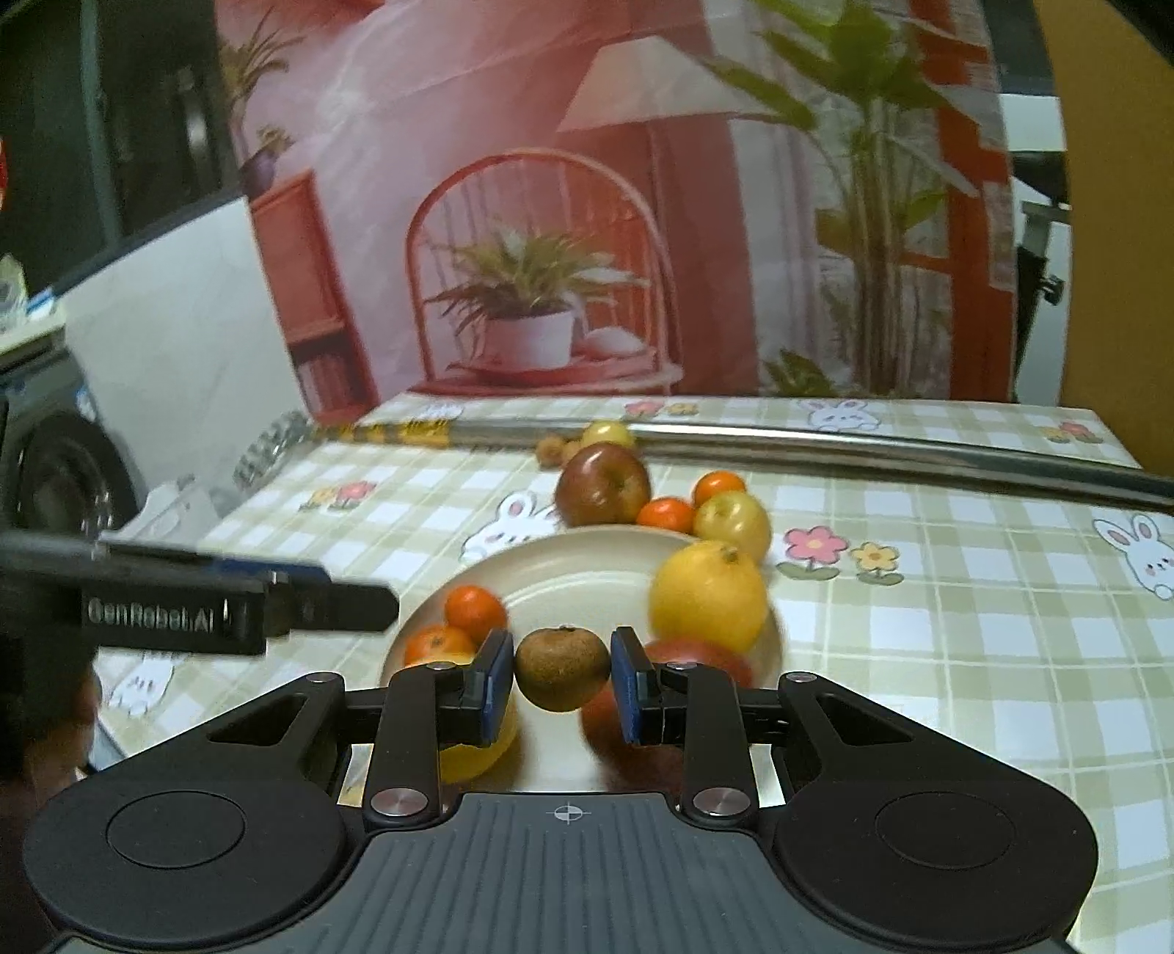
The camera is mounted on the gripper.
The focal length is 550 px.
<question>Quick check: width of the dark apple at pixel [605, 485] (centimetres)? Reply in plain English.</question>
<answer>The dark apple at pixel [605, 485] is roughly 6.1 centimetres across.</answer>
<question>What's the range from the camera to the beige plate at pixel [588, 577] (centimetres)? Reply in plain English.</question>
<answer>From the lens, the beige plate at pixel [588, 577] is about 33.3 centimetres away.</answer>
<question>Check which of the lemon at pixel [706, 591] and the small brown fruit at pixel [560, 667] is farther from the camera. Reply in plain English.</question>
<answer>Of the lemon at pixel [706, 591] and the small brown fruit at pixel [560, 667], the more distant from the viewpoint is the lemon.</answer>
